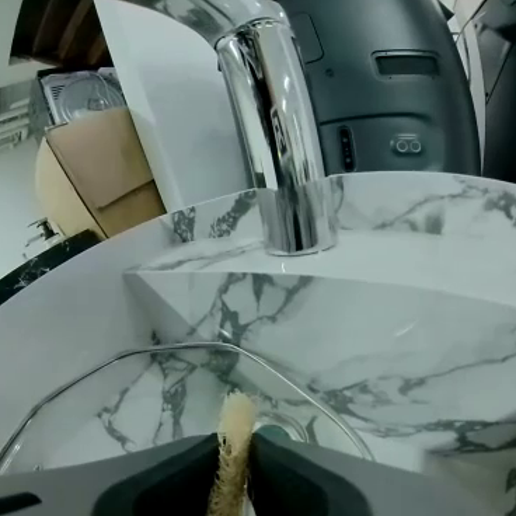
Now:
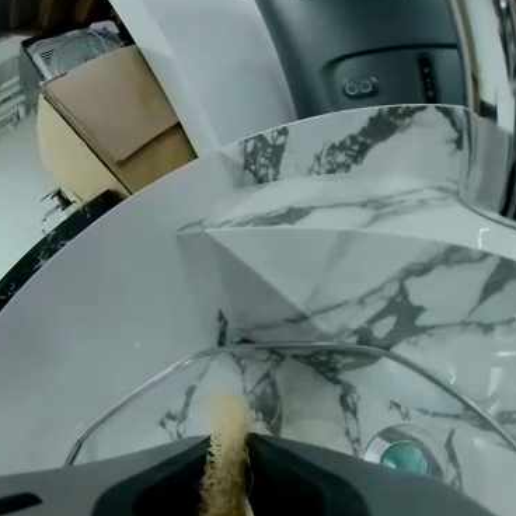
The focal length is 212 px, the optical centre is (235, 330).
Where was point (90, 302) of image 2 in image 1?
[59, 310]
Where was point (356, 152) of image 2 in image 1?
[231, 222]
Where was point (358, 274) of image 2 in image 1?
[203, 296]
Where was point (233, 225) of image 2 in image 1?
[150, 269]
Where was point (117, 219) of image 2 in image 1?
[89, 258]
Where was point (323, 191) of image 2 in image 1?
[204, 249]
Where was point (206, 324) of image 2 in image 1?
[141, 340]
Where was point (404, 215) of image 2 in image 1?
[224, 261]
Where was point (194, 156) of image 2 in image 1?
[163, 209]
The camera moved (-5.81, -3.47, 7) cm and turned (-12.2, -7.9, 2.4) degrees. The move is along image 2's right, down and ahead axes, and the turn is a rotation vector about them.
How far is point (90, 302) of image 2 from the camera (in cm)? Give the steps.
In image 1: (59, 310)
Lens distortion: too large to triangulate
Estimated depth ≈ 12.8 cm
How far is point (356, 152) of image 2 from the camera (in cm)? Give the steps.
In image 1: (231, 222)
Lens distortion: too large to triangulate
Estimated depth ≈ 9.8 cm
